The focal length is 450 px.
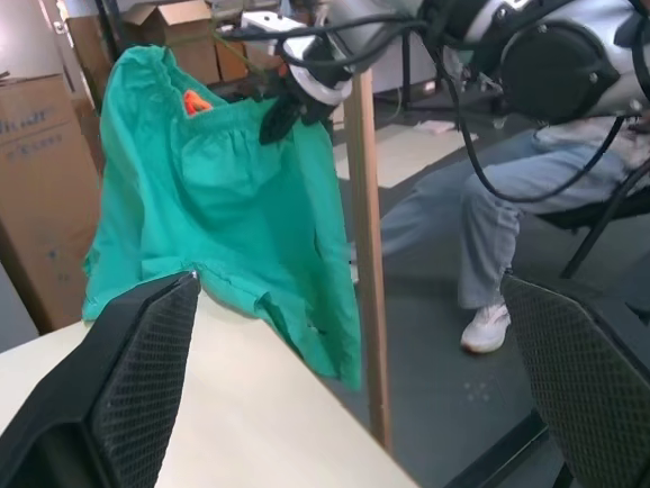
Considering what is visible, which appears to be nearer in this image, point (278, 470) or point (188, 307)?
point (188, 307)

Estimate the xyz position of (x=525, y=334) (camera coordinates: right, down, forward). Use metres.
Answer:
(0.043, 0.019, 0.096)

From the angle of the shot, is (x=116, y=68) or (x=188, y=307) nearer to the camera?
(x=188, y=307)

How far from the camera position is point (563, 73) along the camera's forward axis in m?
0.273

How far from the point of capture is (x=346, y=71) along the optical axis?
36.5 centimetres

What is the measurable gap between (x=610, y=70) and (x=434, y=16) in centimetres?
11.5

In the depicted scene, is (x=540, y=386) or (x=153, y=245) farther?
(x=153, y=245)

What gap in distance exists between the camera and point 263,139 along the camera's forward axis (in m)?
0.425

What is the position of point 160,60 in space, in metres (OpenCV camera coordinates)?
(-0.164, -0.183, 0.435)

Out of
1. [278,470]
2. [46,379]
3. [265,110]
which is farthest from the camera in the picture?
[265,110]

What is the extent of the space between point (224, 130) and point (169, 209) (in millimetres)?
101

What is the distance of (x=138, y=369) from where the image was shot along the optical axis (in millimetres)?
68

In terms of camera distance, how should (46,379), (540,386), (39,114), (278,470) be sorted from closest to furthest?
(46,379), (540,386), (278,470), (39,114)

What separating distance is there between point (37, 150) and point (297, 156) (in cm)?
95.4

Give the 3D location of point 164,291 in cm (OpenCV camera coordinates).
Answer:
(-3.1, 0.9, 8.4)

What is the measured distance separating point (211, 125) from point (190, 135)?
0.095 ft

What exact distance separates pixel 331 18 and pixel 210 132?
16.4cm

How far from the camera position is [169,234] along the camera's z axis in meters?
0.456

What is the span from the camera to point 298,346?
0.447 m

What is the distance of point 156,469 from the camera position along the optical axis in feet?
0.243

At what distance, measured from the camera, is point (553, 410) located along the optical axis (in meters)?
0.081

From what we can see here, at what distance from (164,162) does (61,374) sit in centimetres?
42.8

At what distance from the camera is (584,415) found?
2.81 inches
